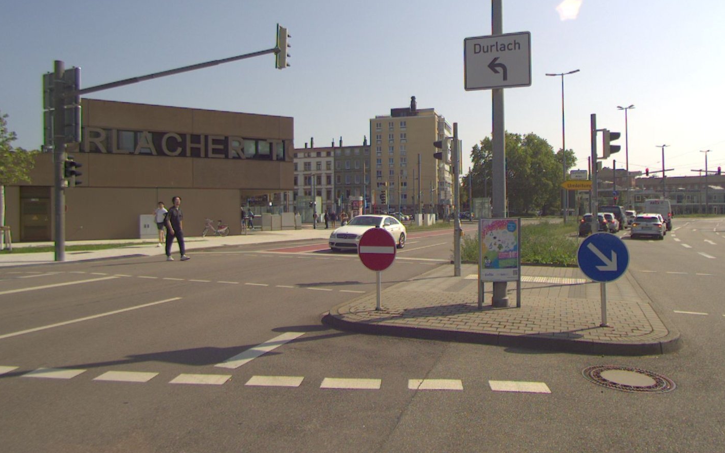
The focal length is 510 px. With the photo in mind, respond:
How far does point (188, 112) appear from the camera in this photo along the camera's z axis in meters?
30.9

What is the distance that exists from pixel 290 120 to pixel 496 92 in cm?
2789

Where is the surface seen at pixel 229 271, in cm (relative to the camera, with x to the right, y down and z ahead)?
(-310, 101, 1201)

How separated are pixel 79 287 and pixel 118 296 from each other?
150 cm

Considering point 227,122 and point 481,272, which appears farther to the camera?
point 227,122

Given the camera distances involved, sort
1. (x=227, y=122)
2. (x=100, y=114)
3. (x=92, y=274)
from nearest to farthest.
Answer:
(x=92, y=274) → (x=100, y=114) → (x=227, y=122)

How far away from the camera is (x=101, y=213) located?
94.6ft

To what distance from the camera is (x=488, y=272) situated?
23.7 feet

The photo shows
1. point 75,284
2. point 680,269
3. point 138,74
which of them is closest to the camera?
point 75,284

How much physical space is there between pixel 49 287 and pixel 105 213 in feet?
69.7

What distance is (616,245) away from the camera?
596 cm

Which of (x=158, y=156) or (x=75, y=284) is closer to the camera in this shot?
(x=75, y=284)

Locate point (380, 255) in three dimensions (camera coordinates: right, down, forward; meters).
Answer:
(0.26, 0.39, 7.09)

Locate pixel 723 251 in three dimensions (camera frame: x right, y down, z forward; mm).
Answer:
(13404, 898, 18181)

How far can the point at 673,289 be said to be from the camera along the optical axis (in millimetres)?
9470

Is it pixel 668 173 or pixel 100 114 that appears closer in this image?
pixel 668 173

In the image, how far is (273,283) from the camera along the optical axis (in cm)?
1021

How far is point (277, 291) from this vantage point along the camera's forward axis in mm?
9298

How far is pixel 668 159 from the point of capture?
5813 mm

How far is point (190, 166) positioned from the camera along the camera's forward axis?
31.0m

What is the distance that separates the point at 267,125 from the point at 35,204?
13390 mm

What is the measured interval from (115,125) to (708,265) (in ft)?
94.7

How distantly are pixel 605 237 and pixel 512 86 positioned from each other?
97.9 inches
